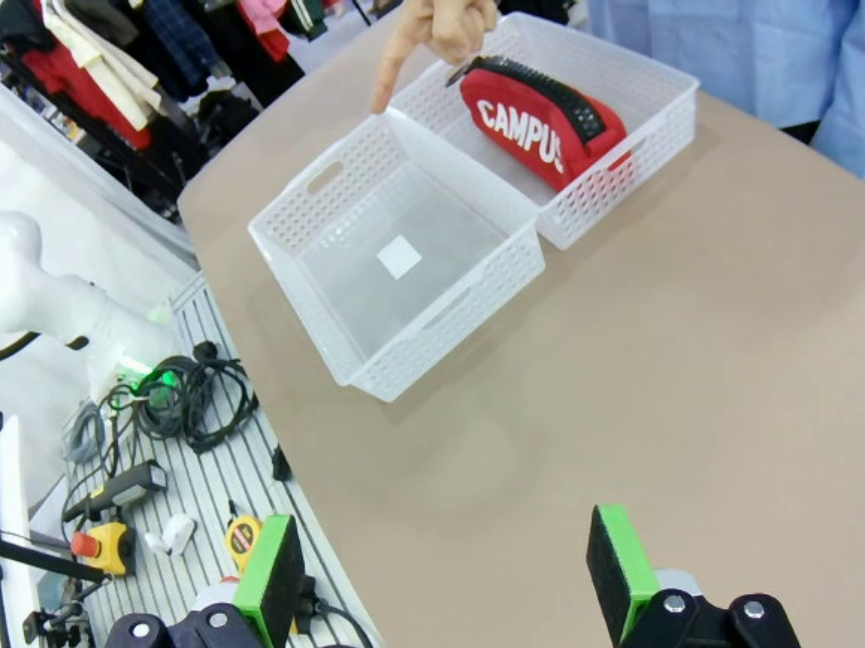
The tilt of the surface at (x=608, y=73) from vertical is 12 deg.
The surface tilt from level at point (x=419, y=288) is 1 deg.
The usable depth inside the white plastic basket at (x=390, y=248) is 73 millimeters.
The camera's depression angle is 51 deg.
